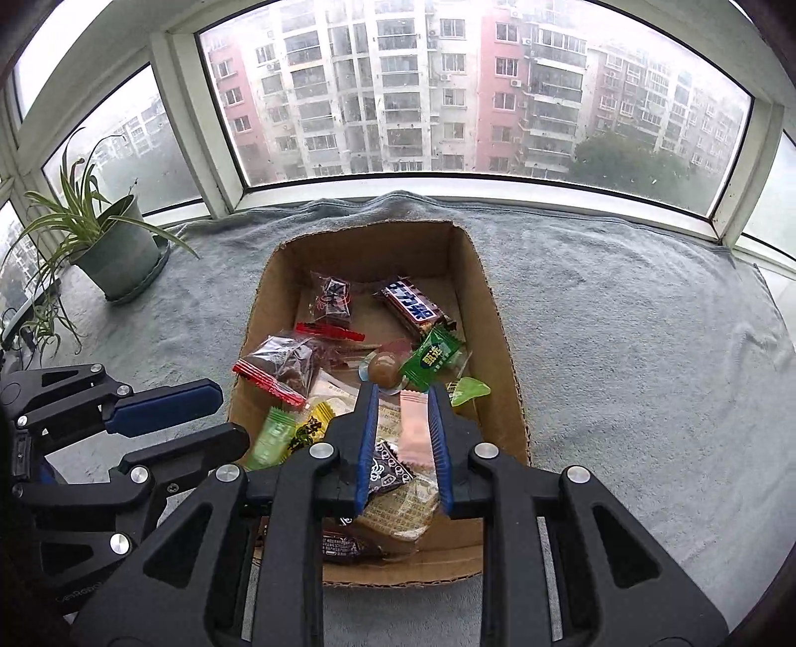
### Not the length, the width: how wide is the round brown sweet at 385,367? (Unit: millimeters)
about 24 millimeters

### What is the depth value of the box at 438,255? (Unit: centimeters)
about 28.5 centimeters

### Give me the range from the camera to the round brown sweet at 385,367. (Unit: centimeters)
about 23.3 centimeters

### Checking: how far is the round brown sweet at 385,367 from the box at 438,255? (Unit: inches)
about 4.7 inches

